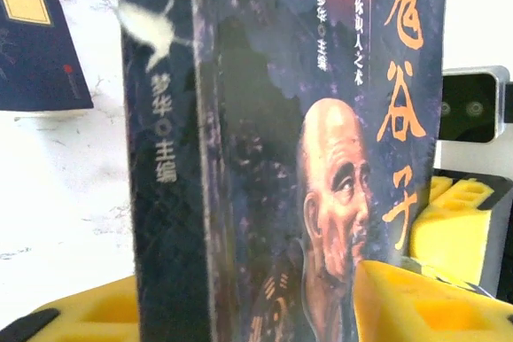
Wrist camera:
What is the forward (approach-axis) distance from the jaw tips to the book at [40, 73]? around 21.1 centimeters
The book at [40, 73] — left of the gripper or not? yes
